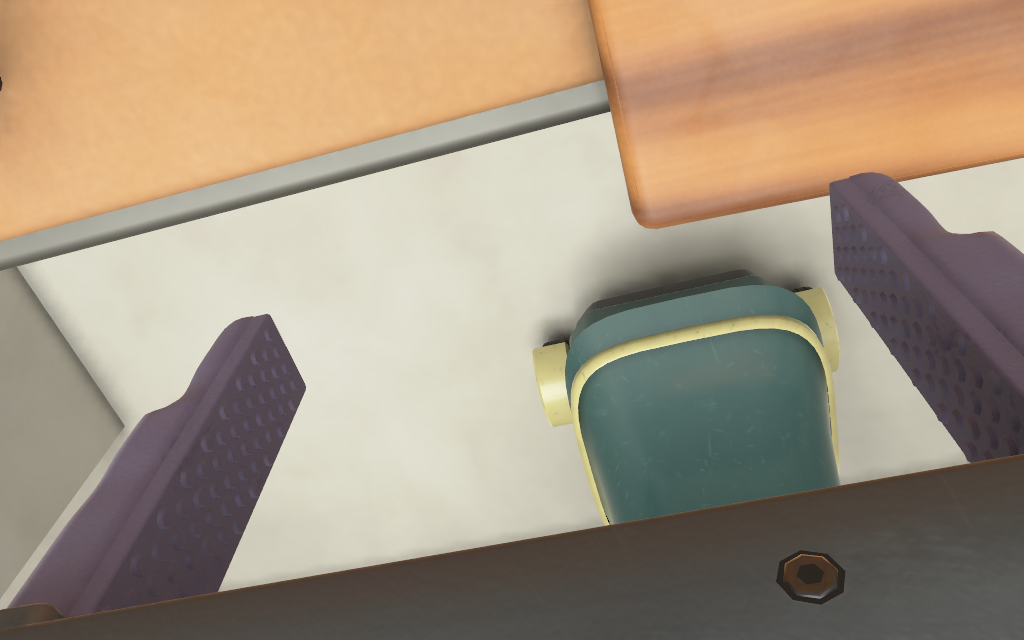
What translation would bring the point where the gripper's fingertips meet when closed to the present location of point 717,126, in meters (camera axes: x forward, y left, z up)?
(0.132, -0.070, 0.067)

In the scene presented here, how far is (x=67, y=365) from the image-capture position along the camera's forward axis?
132.5 centimetres

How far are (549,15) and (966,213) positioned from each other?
1.120m

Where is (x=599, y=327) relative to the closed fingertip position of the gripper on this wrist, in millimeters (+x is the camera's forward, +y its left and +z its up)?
(848, -109, -15)

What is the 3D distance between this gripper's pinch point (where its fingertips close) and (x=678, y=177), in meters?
0.163

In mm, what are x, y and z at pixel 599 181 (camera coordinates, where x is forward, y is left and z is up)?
(1158, -133, 211)

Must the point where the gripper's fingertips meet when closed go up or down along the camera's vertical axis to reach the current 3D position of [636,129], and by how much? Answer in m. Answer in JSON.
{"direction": "up", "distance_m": 0.067}

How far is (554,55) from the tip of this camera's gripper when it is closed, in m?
0.170

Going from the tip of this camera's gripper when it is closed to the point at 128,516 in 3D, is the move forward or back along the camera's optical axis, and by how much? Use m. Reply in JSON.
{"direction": "back", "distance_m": 0.044}

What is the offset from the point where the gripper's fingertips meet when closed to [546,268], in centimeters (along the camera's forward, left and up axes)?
(108.5, -5.0, 7.8)

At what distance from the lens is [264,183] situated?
331 mm

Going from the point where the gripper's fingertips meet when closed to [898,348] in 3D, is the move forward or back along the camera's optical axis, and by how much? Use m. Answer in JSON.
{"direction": "back", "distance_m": 0.032}

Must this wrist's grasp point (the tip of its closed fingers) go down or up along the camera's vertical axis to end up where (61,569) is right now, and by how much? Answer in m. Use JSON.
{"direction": "down", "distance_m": 0.039}

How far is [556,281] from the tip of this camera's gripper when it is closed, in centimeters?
110.1

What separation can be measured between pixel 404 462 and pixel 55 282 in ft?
2.226

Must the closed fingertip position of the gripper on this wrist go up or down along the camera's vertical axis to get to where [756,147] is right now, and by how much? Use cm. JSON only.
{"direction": "up", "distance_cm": 6.0}

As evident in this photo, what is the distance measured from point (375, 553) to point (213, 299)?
64.8 centimetres

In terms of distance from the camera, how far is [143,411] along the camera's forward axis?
4.640ft

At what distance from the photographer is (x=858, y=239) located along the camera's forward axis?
0.421 ft

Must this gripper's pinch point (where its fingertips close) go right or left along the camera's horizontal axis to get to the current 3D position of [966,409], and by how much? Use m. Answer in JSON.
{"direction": "right", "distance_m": 0.053}
